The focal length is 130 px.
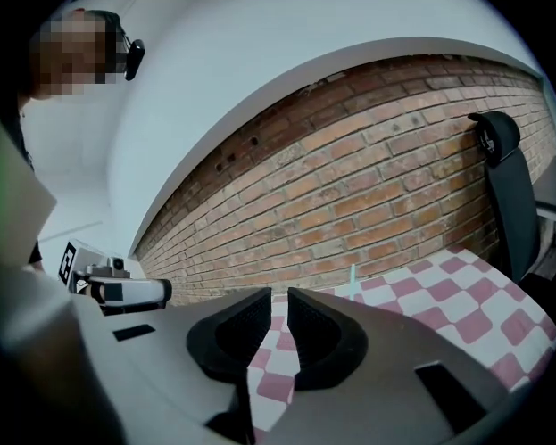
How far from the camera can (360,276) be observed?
1.391 feet

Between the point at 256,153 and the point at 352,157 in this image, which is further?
the point at 256,153

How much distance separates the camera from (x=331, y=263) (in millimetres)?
455

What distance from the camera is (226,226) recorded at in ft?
1.950

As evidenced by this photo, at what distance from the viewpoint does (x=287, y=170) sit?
44.0 centimetres

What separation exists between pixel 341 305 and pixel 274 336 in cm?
42.1

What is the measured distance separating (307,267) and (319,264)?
5.1cm

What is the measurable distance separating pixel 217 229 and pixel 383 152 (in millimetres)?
725

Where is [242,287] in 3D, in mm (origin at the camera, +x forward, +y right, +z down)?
(653, -186, 340)

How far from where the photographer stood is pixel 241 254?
598mm

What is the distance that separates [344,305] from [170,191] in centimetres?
83.2

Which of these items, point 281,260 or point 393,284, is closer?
point 393,284

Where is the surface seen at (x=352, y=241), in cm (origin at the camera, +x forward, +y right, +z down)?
(41.2, 24.8, 6.2)

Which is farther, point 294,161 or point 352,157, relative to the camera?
point 294,161

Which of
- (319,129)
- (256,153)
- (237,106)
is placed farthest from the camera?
(256,153)

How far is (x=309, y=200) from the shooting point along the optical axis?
1.432 ft

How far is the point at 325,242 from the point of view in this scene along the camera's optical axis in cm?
44.8

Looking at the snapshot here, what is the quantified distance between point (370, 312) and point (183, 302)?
5.238 ft

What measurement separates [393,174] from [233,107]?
512 millimetres

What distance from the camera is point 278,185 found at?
1.521 feet

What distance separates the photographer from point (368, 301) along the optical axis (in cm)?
32.4

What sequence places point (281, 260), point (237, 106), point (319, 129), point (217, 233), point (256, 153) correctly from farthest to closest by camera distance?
point (217, 233) > point (281, 260) > point (256, 153) > point (319, 129) > point (237, 106)

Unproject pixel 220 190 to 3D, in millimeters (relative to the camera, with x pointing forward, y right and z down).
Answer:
(561, -252, -142)
